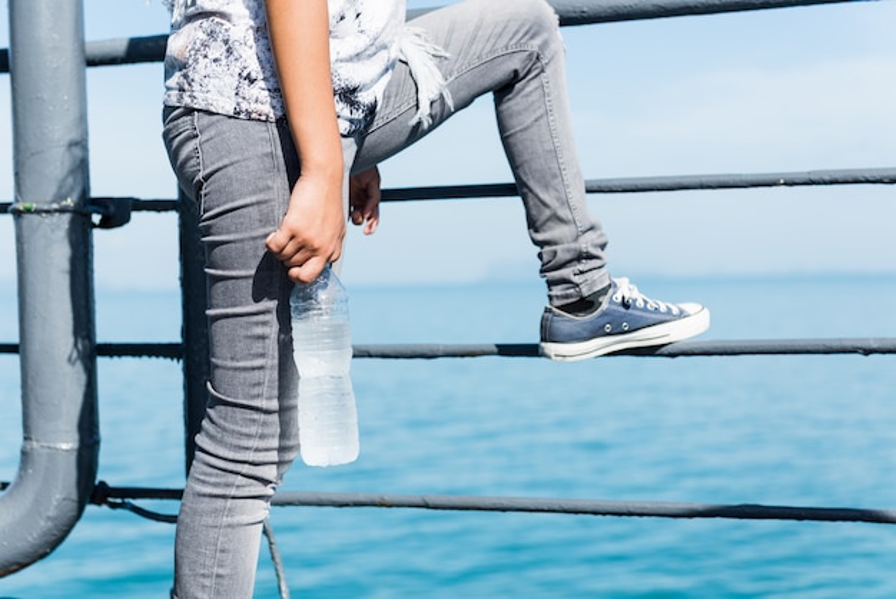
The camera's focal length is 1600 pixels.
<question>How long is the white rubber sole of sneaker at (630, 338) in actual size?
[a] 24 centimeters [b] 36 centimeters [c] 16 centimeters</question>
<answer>[a]</answer>
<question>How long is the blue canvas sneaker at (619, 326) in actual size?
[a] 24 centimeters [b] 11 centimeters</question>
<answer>[a]</answer>
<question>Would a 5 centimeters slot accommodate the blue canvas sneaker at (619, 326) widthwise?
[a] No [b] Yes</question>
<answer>[a]</answer>
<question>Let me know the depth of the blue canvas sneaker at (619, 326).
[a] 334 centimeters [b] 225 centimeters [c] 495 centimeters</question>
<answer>[b]</answer>
